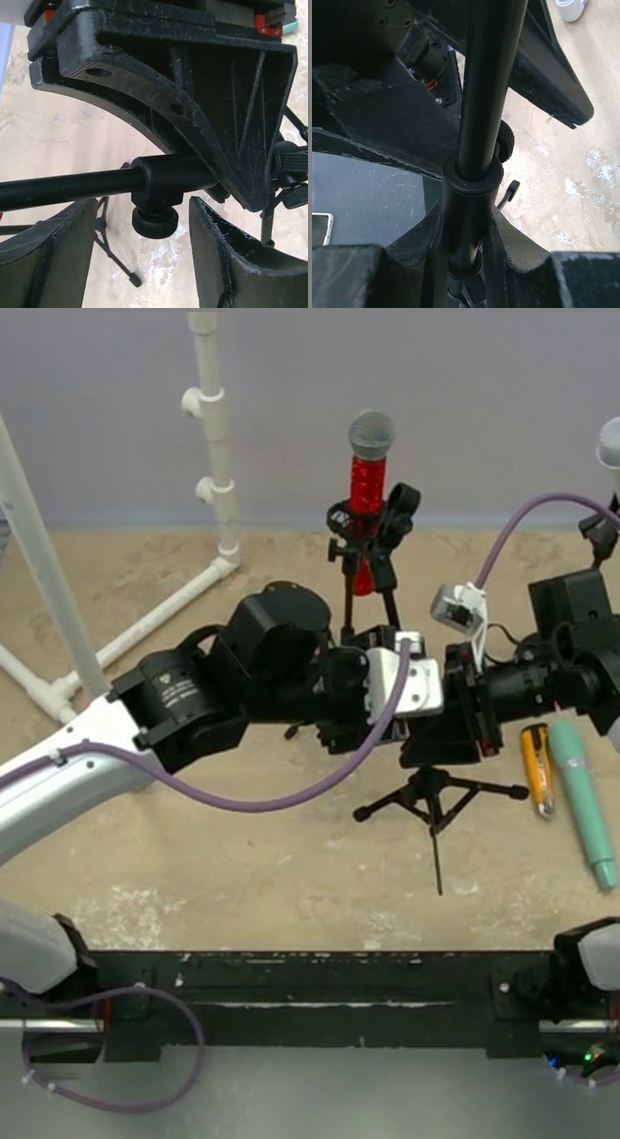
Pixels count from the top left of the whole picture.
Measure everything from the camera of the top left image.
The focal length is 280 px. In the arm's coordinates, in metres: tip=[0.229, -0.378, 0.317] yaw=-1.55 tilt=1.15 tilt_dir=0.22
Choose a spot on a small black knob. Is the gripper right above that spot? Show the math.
Small black knob: pixel (154, 222)
Where the gripper would land: (143, 200)
Error right in the image: about 0.015 m
Error up in the image: about -0.012 m
Image right, in the arm's axes = (cos(yaw), sin(yaw)) = (cos(-1.55), sin(-1.55)) = (0.021, -1.000)
Image up, in the arm's axes = (-sin(yaw), cos(yaw)) = (1.000, 0.021)
Move = error right * image right + error up * image up = 0.015 * (0.021, -1.000) + (-0.012) * (1.000, 0.021) = (-0.012, -0.015) m
Target = tip + move = (0.229, -0.378) + (-0.012, -0.015) = (0.217, -0.393) m
Distance to move = sqrt((-0.012)^2 + (-0.015)^2) = 0.019 m
Lined up (within 0.02 m)? 0.019 < 0.02, so yes
